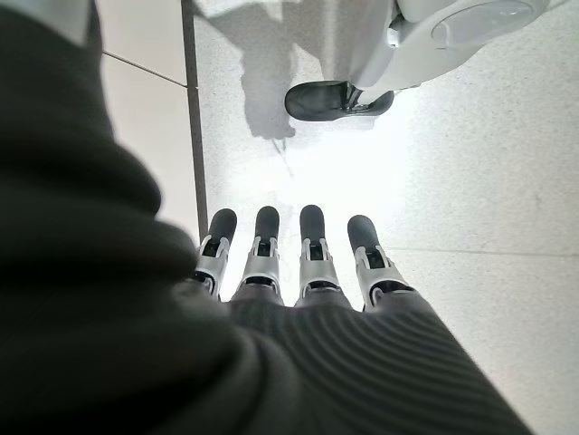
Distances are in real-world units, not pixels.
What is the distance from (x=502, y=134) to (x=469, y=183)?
0.091 m

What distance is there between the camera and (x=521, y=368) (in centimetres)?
51.7

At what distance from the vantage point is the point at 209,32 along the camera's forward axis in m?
0.458

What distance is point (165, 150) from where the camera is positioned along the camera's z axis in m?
0.360

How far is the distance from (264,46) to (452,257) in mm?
505

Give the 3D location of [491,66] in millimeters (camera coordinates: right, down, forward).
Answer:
(361, -243, 419)

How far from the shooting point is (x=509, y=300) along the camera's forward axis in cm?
49.6

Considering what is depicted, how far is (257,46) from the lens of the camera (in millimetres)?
453

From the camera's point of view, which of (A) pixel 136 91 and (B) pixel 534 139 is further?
(B) pixel 534 139

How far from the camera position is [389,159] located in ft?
1.548

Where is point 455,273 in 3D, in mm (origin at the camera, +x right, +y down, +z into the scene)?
(357, 102, 500)

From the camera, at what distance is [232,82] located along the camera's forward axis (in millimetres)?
472

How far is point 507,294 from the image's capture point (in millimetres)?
495

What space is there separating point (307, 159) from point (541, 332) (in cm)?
56.1

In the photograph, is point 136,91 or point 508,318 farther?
point 508,318

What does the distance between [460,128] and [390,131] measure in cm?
11.5

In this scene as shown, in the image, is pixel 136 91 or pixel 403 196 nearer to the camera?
pixel 136 91

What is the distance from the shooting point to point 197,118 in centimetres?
48.2

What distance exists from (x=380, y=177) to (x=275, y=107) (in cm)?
22.4

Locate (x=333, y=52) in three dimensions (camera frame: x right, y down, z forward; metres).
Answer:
(0.111, -0.273, 0.438)

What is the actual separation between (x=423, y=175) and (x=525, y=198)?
0.177 m
